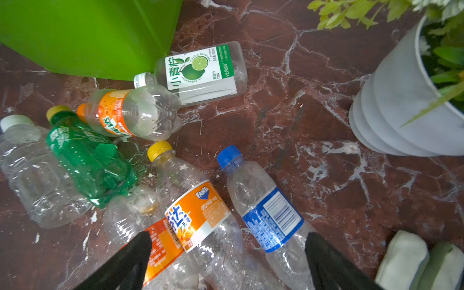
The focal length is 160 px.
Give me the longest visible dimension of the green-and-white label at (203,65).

9.1cm or so.

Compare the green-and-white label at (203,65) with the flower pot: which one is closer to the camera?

The flower pot is the nearer one.

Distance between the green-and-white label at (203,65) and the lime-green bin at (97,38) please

That's roughly 12.8cm.

